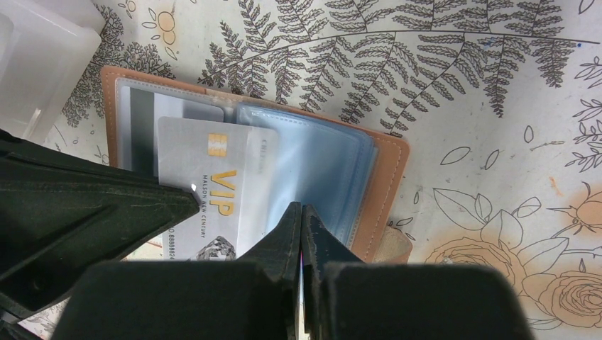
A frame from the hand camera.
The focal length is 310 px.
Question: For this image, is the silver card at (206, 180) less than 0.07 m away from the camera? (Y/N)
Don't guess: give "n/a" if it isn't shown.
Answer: N

